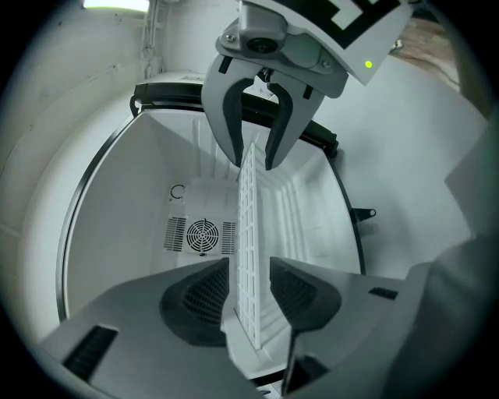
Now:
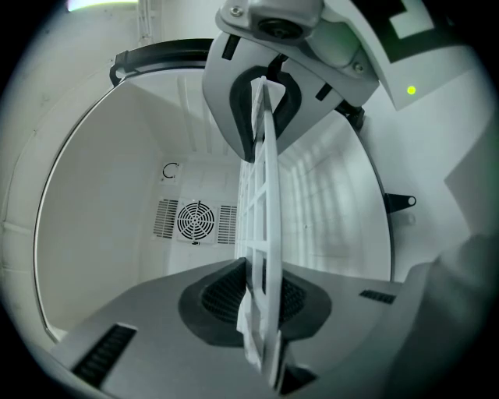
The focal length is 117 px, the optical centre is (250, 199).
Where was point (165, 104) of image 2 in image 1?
[182, 138]
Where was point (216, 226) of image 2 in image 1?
[220, 239]
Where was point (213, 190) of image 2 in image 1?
[216, 210]
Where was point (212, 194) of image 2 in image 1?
[215, 212]
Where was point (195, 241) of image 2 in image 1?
[202, 252]
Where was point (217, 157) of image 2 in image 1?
[218, 181]
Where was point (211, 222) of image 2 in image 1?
[216, 236]
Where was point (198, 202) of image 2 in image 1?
[204, 219]
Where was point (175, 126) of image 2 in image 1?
[186, 156]
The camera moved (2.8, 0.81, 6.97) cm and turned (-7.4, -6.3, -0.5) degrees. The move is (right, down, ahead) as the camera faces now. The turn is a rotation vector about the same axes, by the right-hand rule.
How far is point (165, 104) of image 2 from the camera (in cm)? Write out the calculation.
In image 1: (182, 138)
Lens distortion: too large to triangulate
Estimated depth ~ 15.2 cm
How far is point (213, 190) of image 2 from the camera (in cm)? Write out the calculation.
In image 1: (216, 210)
Lens distortion: small
With the camera's turn undone = (216, 210) rotated by (7.4, 6.3, 0.5) degrees = (230, 195)
Parallax in x = 230 - 213 = 17 px
Pixels from centre = 230 - 250 = -20 px
Depth = (focal length * move right - pixels from centre * move ahead) / parallax = (117 * 2.8 - (-20) * 6.97) / 17 = (327.6 - (-139.4)) / 17 = 467 / 17 = 27.5 cm
